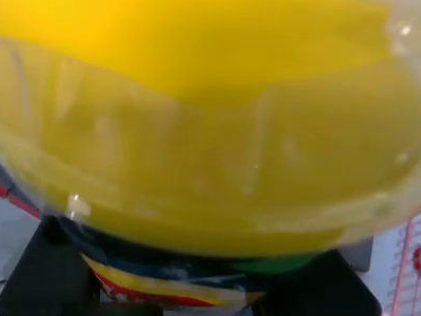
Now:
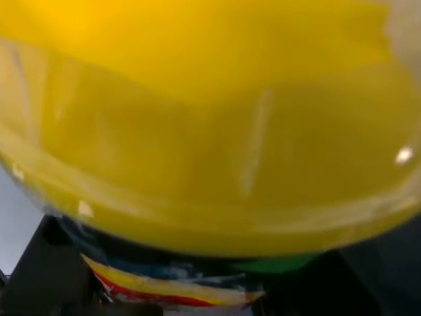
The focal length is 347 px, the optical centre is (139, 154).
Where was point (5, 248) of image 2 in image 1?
out of view
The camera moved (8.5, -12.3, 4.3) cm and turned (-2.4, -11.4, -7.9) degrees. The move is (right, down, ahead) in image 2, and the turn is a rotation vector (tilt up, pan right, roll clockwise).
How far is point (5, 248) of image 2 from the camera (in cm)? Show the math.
In image 1: out of view, so can't triangulate
Depth by eye: about 121.4 cm
